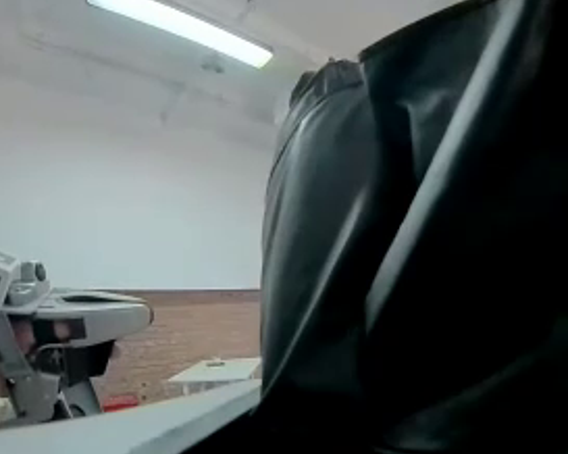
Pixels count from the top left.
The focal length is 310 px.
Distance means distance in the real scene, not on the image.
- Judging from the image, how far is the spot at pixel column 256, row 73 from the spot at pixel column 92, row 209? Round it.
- 173 cm
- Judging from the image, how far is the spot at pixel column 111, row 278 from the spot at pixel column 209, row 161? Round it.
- 136 cm
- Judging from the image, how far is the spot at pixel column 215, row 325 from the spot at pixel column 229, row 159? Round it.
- 163 cm
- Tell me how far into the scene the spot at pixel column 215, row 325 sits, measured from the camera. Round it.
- 304 cm
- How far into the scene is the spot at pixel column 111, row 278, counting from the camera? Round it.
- 258 cm
